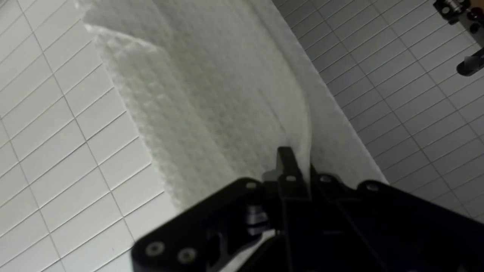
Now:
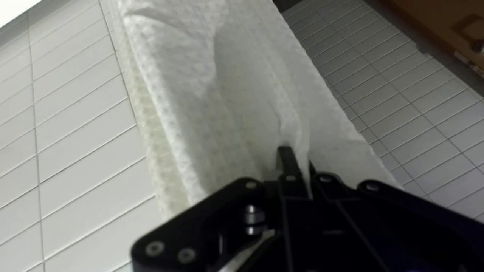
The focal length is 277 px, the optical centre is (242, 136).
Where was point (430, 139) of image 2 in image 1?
[393, 50]
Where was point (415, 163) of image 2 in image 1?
[378, 73]
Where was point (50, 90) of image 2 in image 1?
[62, 62]
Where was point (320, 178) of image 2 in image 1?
on the gripper
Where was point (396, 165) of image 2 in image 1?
[362, 76]
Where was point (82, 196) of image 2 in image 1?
[122, 149]
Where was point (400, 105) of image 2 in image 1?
[371, 17]
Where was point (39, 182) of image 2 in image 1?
[83, 140]
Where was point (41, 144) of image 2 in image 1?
[73, 110]
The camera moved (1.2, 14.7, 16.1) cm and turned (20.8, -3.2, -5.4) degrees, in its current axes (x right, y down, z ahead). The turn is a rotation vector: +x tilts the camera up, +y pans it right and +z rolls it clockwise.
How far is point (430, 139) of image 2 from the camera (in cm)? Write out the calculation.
In image 1: (393, 50)
Lens distortion: small
Corrected for the turn = (393, 50) rotated by (-20.8, 3.2, 5.4) degrees = (411, 167)
Disparity in y = 167 − 139 = 28 px
Pixels from centre = 167 − 136 = 31 px
Depth = (focal length × move down − pixels from centre × move ahead) / disparity = (277 × 14.7 − 31 × 16.1) / 28 = (4071.9 − 499.1) / 28 = 3572.8 / 28 = 127.6 cm
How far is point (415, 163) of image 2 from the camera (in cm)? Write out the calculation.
In image 1: (378, 73)
Lens distortion: small
Corrected for the turn = (378, 73) rotated by (-20.8, 3.2, 5.4) degrees = (397, 189)
Disparity in y = 189 − 163 = 26 px
Pixels from centre = 189 − 136 = 53 px
Depth = (focal length × move down − pixels from centre × move ahead) / disparity = (277 × 14.7 − 53 × 16.1) / 26 = (4071.9 − 853.3) / 26 = 3218.6 / 26 = 123.8 cm
